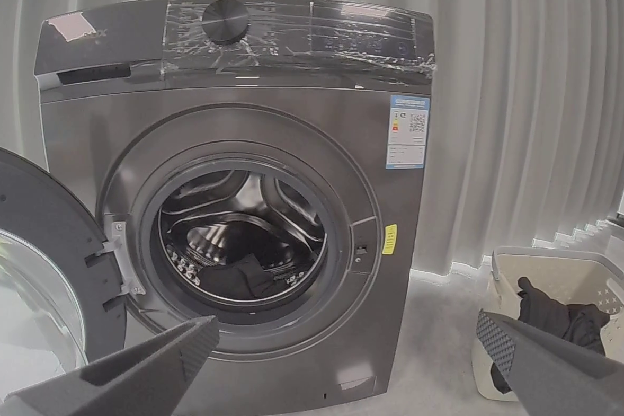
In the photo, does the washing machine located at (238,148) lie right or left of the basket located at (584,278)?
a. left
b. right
a
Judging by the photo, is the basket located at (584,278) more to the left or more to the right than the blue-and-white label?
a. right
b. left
a
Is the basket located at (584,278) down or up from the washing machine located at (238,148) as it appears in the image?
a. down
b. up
a
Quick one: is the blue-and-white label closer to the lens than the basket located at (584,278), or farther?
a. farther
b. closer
b
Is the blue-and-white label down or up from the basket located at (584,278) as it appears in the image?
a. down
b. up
b
